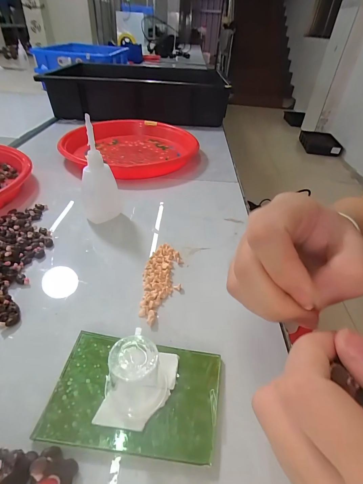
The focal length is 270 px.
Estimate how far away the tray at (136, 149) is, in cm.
49.1
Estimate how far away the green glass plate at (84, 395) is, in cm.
17.1
